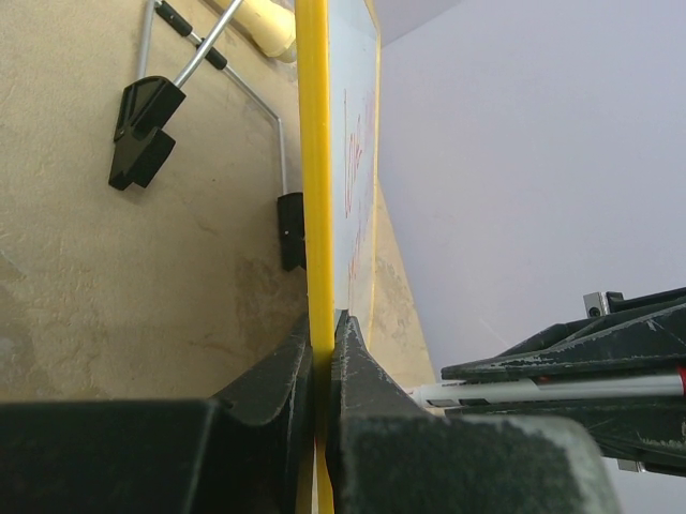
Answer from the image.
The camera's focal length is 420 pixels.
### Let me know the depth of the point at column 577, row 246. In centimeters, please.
Depth: 58.1 centimeters.

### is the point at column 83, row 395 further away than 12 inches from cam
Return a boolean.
False

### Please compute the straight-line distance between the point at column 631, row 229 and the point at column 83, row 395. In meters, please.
Roughly 0.629 meters in a straight line.

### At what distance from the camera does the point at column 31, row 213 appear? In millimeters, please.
It's 181 millimeters away.

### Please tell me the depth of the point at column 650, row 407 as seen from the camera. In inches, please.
Around 5.3 inches.

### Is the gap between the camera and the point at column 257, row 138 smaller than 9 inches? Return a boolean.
False

